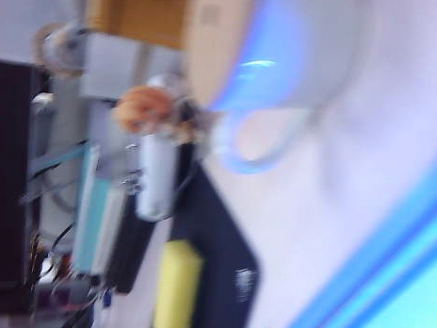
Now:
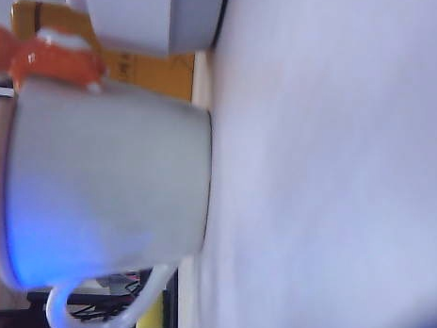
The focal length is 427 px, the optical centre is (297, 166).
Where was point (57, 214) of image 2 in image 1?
[281, 7]
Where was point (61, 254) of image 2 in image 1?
[275, 46]
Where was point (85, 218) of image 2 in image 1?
[295, 17]
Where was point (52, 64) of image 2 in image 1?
out of view
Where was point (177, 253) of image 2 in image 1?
[332, 77]
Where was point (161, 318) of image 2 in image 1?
[197, 257]
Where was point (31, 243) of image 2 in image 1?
[262, 28]
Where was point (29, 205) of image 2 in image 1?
out of view
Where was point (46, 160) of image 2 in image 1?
out of view
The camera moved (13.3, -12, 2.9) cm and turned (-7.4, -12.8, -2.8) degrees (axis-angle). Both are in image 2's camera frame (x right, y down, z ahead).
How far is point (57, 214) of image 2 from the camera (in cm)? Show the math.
Same point in image 1: (281, 7)
Lens distortion: small
Corrected for the turn = (281, 7) rotated by (7.4, 12.8, 2.8) degrees = (389, -62)
Parallax in x = 389 − 57 = 332 px
Pixels from centre = 389 − 297 = 92 px
Depth = (focal length × move right − pixels from centre × move ahead) ÷ parallax = (427 × 13.3 − 92 × 2.9) ÷ 332 = (5679.1 − 266.8) ÷ 332 = 5412.3 ÷ 332 = 16.3 cm
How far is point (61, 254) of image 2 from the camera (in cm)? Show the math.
Same point in image 1: (275, 46)
Lens distortion: small
Corrected for the turn = (275, 46) rotated by (7.4, 12.8, 2.8) degrees = (380, -17)
Parallax in x = 380 − 61 = 319 px
Pixels from centre = 380 − 297 = 83 px
Depth = (focal length × move right − pixels from centre × move ahead) ÷ parallax = (427 × 13.3 − 83 × 2.9) ÷ 319 = (5679.1 − 240.7) ÷ 319 = 5438.4 ÷ 319 = 17.0 cm
